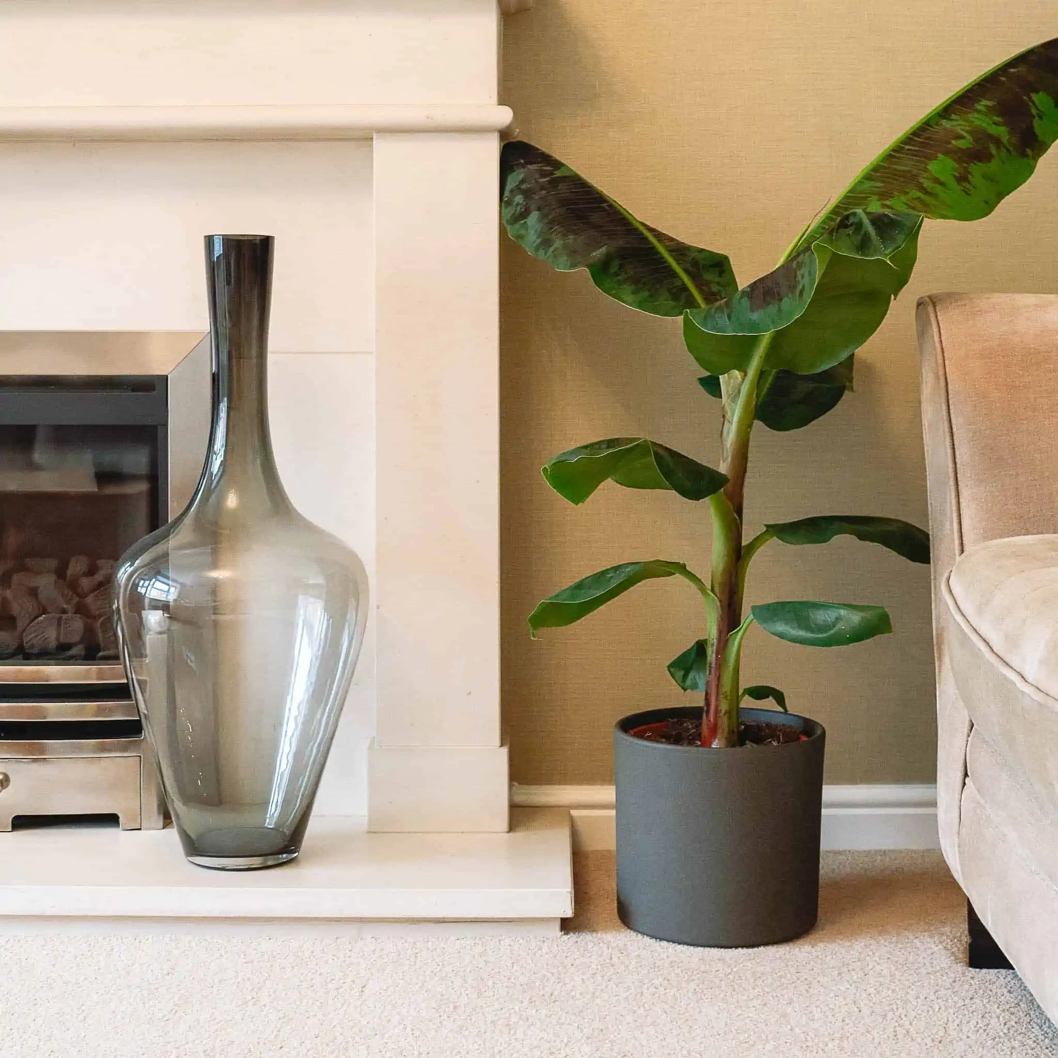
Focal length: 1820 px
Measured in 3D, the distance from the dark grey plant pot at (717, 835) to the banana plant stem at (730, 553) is 0.3 metres.
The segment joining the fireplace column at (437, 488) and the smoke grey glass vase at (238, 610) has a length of 0.3 metres.
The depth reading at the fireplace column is 2.2 metres.
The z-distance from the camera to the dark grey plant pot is 1.9 metres.
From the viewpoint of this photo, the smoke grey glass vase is 2.0 metres away.
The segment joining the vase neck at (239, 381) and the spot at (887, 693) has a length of 0.9 metres.
